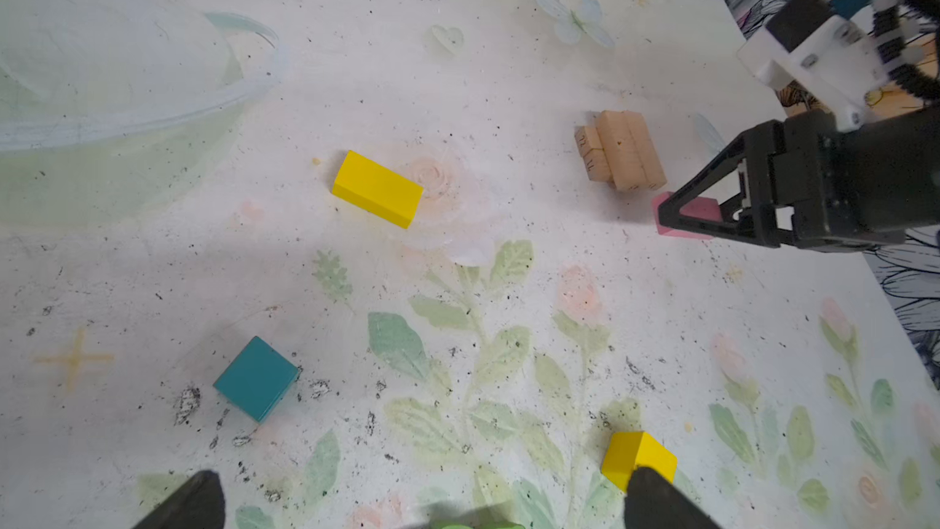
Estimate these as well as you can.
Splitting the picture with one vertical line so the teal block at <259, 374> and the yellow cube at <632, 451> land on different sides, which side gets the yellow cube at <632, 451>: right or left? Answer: right
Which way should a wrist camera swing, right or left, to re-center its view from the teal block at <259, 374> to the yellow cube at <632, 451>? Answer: right
